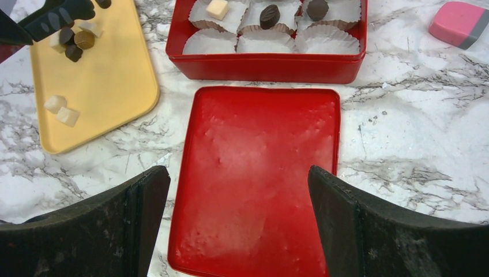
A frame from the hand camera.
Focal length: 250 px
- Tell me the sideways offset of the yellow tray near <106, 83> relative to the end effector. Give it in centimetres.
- 22.9 centimetres left
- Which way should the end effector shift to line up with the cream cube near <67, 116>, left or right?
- left
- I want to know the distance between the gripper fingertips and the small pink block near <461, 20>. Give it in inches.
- around 13.3 inches
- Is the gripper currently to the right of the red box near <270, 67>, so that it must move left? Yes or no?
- no
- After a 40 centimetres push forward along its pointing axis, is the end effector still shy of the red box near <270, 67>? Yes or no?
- no
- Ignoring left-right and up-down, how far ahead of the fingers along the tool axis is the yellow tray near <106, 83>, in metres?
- around 0.259 metres
